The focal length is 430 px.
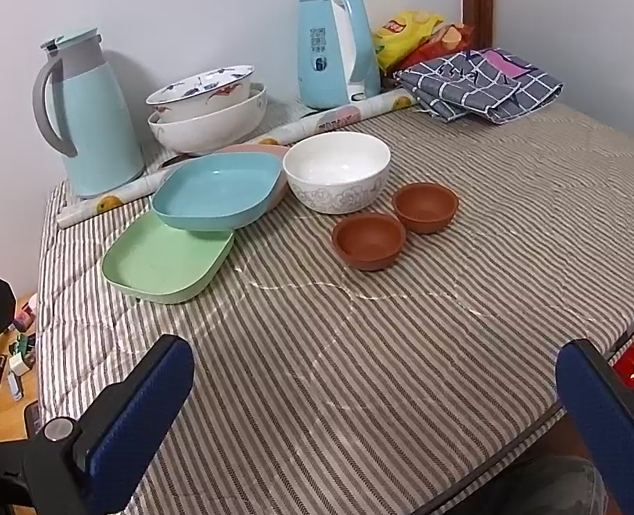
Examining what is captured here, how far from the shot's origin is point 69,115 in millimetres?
503

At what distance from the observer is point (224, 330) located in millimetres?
382

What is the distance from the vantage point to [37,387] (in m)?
0.349

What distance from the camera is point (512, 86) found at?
0.660 meters

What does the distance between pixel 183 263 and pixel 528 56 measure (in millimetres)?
859

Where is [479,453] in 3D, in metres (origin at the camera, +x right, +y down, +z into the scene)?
(0.110, 0.143, 0.267)

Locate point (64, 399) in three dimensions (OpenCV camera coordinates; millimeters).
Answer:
(-242, 137, 338)

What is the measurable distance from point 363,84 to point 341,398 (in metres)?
0.533

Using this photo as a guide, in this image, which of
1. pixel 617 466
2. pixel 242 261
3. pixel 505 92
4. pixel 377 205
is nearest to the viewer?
pixel 617 466

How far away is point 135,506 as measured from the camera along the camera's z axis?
10.27 inches

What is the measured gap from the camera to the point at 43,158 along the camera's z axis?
2.045 ft

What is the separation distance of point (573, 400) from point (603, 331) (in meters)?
0.292

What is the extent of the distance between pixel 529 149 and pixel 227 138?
44.2cm

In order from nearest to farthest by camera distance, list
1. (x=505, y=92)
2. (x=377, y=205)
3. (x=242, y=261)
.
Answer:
1. (x=242, y=261)
2. (x=377, y=205)
3. (x=505, y=92)

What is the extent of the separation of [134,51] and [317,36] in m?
0.315

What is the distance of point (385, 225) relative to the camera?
1.401ft

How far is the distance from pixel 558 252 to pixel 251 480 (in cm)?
36.5

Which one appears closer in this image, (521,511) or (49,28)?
(521,511)

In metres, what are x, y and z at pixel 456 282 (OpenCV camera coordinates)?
(0.132, 0.025, 0.389)

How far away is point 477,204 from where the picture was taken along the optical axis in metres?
0.474

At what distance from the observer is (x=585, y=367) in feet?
0.287

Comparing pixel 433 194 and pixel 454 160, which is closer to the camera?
pixel 433 194

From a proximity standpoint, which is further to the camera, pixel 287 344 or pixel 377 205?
pixel 377 205
